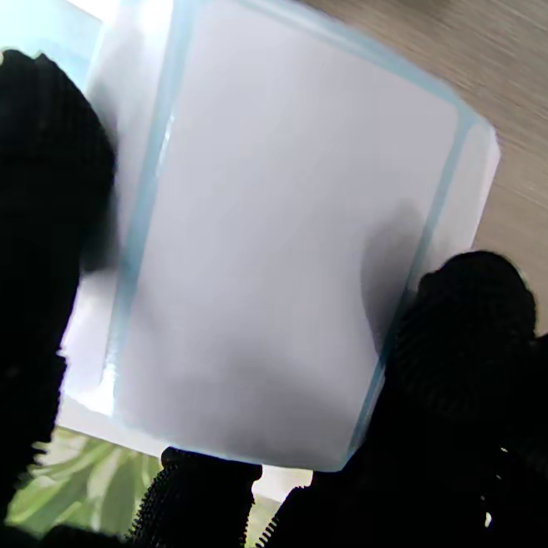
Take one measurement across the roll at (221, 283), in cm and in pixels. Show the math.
True size ≈ 8.3 cm
Opposite edges: (153, 437), (338, 21)
Apparent size = √((338 − 153)² + (437 − 21)²) = 455 px
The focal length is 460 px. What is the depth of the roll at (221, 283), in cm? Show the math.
Distance = focal length × true size / apparent size = 460 × 8.3 / 455 = 8.4 cm
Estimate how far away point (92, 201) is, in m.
0.077
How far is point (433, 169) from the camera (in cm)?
9.0
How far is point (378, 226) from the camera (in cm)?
8.8
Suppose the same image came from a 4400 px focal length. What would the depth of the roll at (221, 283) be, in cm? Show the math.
Distance = focal length × true size / apparent size = 4400 × 8.3 / 455 = 80.3 cm
